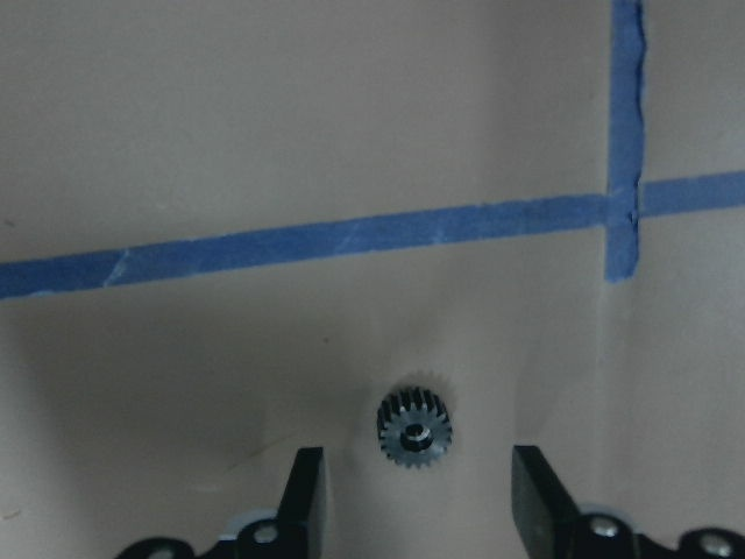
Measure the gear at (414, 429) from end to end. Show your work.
Actual span ≈ 2.2 cm
Endpoints: (403, 390), (424, 464)
Span in pixels = √((424 − 403)² + (464 − 390)²) = 77 px
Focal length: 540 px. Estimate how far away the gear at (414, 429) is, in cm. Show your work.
Distance = focal length × actual span ÷ span in pixels = 540 × 2.2 ÷ 77 = 15.4 cm
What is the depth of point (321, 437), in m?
0.165
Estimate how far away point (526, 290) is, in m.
0.155
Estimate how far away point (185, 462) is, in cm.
16.5
